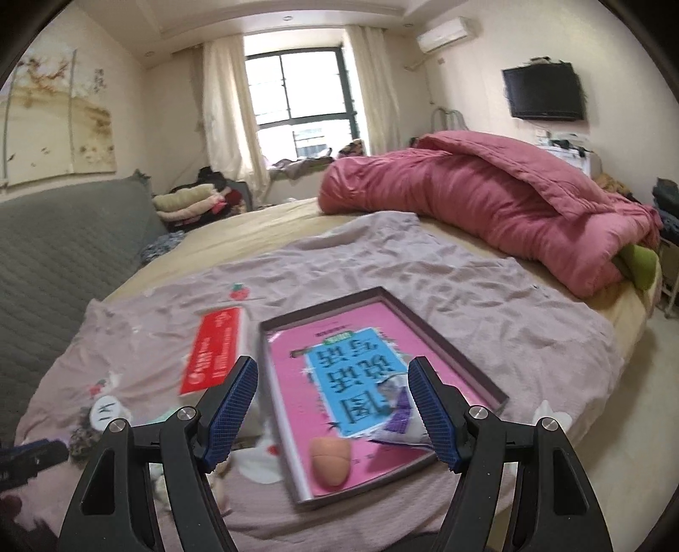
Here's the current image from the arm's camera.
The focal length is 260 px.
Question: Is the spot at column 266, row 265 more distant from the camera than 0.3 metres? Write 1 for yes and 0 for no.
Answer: 1

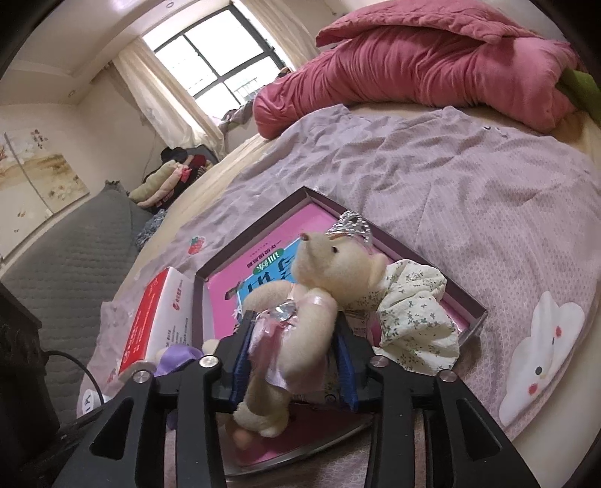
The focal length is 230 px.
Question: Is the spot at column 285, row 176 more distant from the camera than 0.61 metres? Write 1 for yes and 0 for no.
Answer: 0

